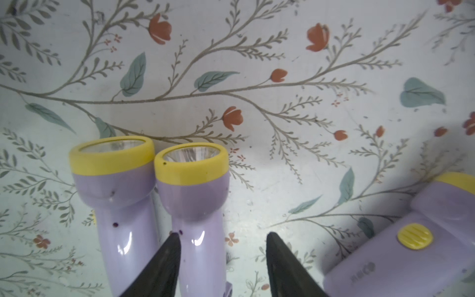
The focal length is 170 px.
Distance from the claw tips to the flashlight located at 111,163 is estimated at 7.4 cm.
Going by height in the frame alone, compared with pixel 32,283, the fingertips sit higher.
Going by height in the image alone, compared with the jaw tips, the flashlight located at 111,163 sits higher.
